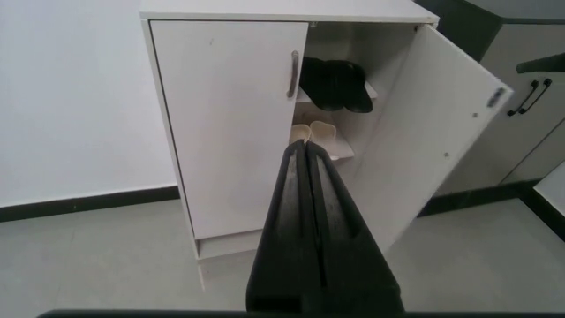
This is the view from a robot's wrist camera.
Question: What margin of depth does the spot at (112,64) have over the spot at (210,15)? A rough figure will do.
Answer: 0.29 m

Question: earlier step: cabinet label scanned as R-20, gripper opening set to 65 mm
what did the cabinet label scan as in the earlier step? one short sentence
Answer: the cabinet label scanned as R-20.

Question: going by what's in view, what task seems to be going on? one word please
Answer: storage

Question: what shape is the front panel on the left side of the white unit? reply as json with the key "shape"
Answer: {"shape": "rectangle"}

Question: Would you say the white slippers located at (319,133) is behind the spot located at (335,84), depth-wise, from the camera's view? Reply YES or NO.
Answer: YES

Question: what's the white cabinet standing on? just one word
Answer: floor

